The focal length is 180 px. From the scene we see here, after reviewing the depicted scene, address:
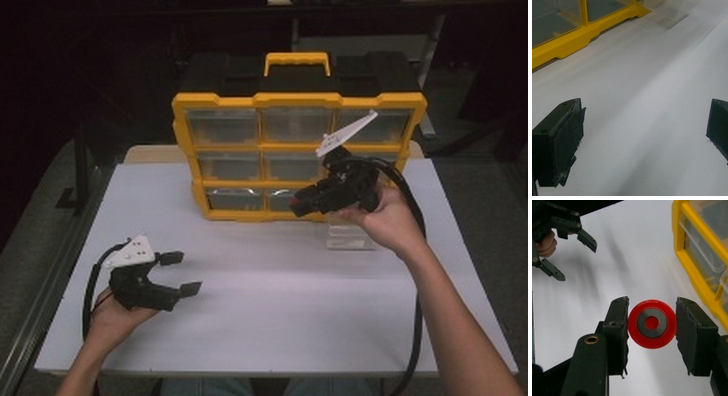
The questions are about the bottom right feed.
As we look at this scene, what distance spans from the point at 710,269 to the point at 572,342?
0.257 meters

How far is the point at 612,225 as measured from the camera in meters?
0.452

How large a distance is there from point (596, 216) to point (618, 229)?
0.093 m

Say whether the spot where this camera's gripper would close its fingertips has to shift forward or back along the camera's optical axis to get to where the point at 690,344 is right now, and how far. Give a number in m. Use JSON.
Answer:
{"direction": "back", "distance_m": 0.034}

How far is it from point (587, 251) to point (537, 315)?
0.588 feet

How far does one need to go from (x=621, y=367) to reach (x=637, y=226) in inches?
16.15

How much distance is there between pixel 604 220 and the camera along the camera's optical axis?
0.469 meters

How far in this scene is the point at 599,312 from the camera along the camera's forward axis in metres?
0.332

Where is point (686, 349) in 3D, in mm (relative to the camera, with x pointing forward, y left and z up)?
(83, -27, -25)

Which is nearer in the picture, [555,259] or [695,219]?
[695,219]

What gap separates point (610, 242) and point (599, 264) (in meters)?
0.068

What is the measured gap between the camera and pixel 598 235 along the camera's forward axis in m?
0.443

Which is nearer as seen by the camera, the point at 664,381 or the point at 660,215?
the point at 664,381

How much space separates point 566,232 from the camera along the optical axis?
30.2cm

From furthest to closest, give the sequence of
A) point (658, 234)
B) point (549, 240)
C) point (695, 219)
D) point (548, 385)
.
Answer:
point (658, 234)
point (549, 240)
point (695, 219)
point (548, 385)

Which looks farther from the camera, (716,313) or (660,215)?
(660,215)

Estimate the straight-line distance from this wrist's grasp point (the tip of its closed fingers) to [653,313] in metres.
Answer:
0.025

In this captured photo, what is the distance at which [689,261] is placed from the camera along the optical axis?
1.048 feet

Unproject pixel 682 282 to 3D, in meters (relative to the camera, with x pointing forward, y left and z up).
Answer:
(0.328, -0.099, 0.030)

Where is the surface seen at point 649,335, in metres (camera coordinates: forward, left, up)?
(0.086, -0.009, -0.018)

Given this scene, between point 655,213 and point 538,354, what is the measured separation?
40.7 cm

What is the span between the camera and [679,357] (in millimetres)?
265

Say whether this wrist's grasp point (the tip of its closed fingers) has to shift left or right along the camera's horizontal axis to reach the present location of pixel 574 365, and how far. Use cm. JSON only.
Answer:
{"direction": "left", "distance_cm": 2.9}

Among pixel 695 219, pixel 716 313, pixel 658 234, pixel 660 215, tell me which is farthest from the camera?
pixel 660 215

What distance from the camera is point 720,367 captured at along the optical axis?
0.066 m

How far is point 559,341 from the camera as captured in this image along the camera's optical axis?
0.319 meters

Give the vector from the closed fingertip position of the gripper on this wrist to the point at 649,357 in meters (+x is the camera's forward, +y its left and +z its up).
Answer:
(0.162, -0.018, -0.083)
